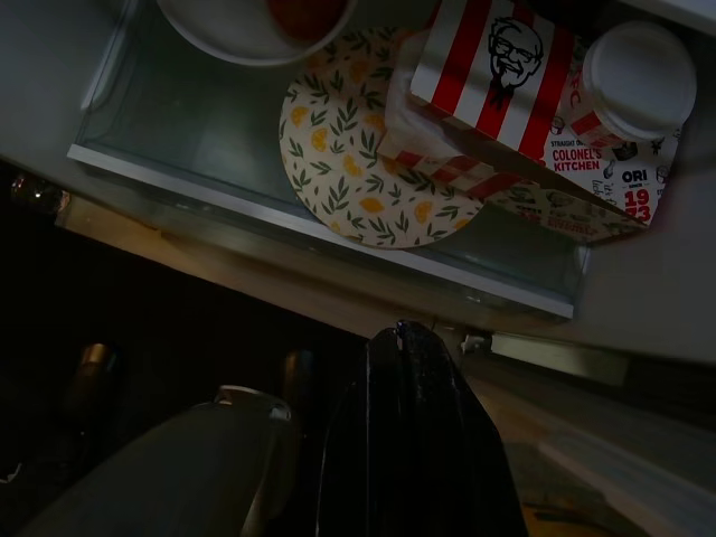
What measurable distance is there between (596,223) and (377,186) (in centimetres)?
14.2

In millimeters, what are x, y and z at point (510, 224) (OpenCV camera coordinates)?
(111, -29, 318)

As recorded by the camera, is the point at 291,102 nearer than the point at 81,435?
Yes

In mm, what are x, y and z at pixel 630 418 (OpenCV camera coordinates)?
(152, 85, 243)

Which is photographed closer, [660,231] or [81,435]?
[660,231]

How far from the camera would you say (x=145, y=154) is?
0.316 metres

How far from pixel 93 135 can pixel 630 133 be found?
333 millimetres

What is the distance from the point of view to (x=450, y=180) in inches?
11.73

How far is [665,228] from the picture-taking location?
25.1 centimetres

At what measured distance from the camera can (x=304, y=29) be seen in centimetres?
29.4

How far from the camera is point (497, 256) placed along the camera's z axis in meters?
0.319

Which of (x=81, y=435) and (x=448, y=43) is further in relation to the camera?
(x=81, y=435)

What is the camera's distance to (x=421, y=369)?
0.273ft

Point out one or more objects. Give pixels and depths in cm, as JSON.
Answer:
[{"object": "stocked shelf", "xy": [190, 123], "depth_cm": 32.1}]

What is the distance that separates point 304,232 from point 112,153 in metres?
0.146

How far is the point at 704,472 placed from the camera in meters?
0.191

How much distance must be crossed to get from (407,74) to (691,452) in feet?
0.751

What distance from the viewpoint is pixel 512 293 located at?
315 millimetres
